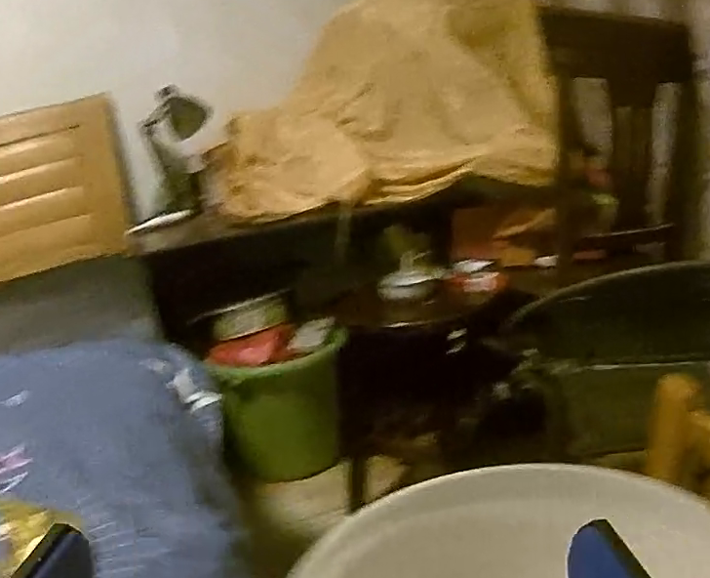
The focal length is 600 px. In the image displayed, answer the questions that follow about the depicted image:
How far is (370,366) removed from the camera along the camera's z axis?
134.4cm

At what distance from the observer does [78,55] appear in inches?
67.67

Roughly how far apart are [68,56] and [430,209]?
1288mm

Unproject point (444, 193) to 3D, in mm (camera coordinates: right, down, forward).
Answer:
(203, -218, 1344)

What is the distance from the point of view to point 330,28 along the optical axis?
1858 millimetres

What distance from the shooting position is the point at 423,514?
32.7 cm

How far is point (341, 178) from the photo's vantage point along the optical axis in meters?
1.439

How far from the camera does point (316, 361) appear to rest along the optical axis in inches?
51.23

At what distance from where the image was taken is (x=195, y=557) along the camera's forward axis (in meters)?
0.342

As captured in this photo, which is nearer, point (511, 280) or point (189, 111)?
point (511, 280)

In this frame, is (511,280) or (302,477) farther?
(302,477)

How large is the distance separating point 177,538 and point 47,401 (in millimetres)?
366

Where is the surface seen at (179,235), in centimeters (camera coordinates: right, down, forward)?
(-42.2, -13.4, 140.9)

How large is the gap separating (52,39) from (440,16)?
1229 millimetres

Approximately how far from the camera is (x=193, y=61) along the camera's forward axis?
1863 mm

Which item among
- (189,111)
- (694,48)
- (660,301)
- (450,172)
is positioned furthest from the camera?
(189,111)

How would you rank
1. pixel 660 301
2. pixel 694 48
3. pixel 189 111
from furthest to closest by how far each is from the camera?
1. pixel 189 111
2. pixel 694 48
3. pixel 660 301

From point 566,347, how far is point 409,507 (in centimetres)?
50.8

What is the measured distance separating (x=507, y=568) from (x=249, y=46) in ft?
6.311

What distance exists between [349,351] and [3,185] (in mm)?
1239

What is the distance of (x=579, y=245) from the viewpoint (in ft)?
3.793

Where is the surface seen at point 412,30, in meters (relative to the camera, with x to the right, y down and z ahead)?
(0.155, -0.692, 1.494)

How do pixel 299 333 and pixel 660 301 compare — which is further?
pixel 299 333
